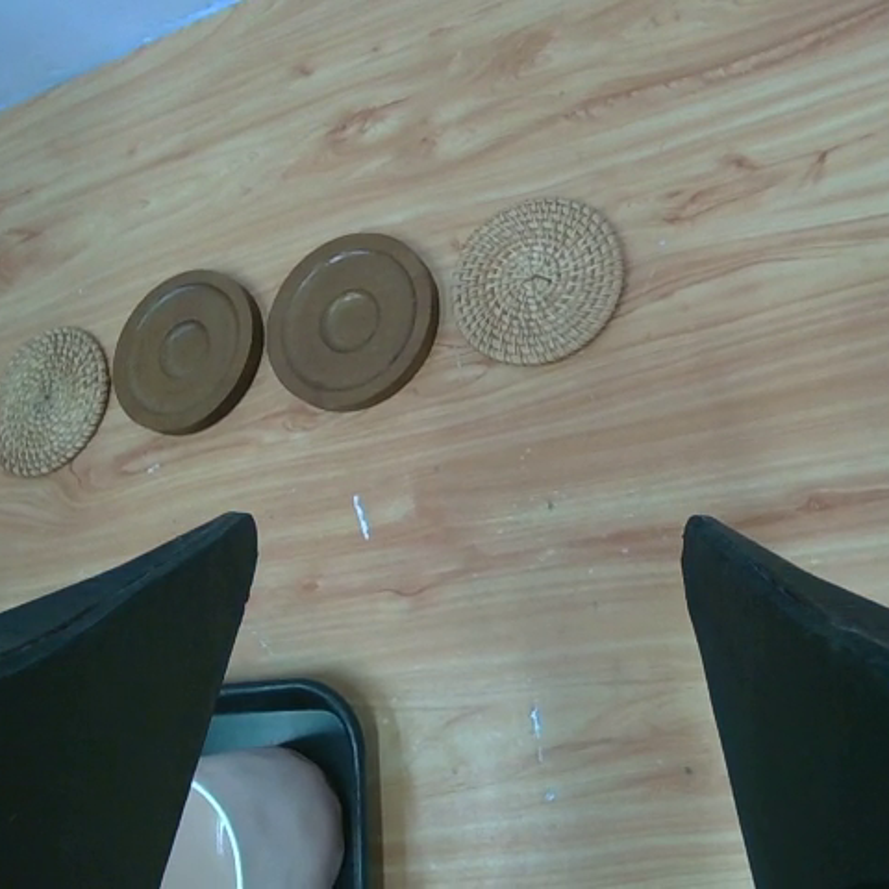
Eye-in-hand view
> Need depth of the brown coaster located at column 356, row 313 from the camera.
42.3 centimetres
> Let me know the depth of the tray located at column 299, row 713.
37.9 centimetres
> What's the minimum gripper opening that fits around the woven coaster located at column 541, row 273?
9.4 centimetres
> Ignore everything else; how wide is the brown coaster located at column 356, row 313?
10.7 centimetres
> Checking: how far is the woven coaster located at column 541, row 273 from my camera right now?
39.2 centimetres
